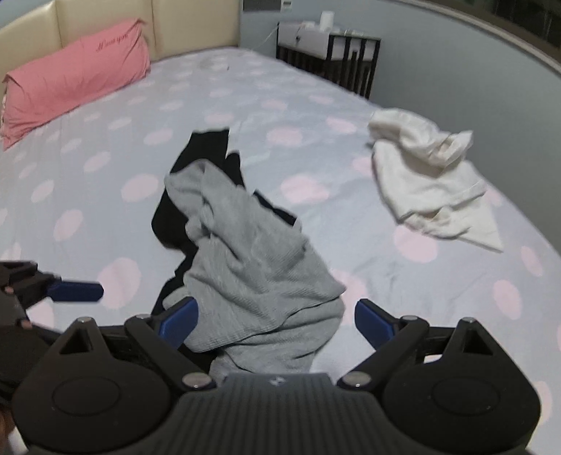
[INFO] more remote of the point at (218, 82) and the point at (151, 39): the point at (151, 39)
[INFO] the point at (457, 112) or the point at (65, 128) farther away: the point at (457, 112)
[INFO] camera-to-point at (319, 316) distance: 250 mm
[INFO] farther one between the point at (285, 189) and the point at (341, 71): the point at (341, 71)
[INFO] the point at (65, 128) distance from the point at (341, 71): 1349 mm
